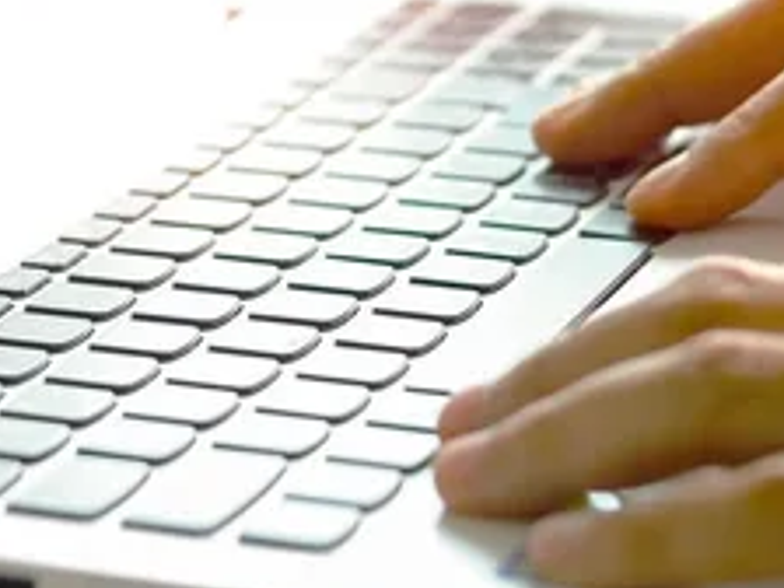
**From the laptop keyboard at (x=264, y=302), how far is the keyboard key at (x=530, y=313)? (Unit: centimetres) Round it.**
5 centimeters

